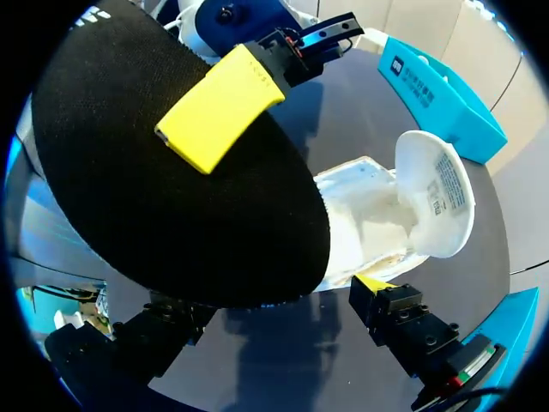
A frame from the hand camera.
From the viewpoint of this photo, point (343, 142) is 10.7 inches away.
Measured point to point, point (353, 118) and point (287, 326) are 13.9 inches apart.
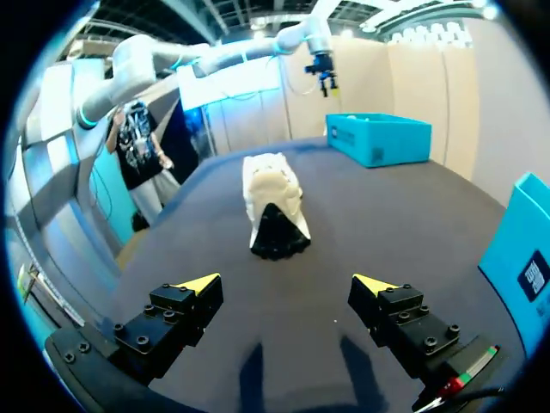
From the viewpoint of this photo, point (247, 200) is 10.0 inches away.
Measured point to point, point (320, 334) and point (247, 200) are 7.7 inches apart.
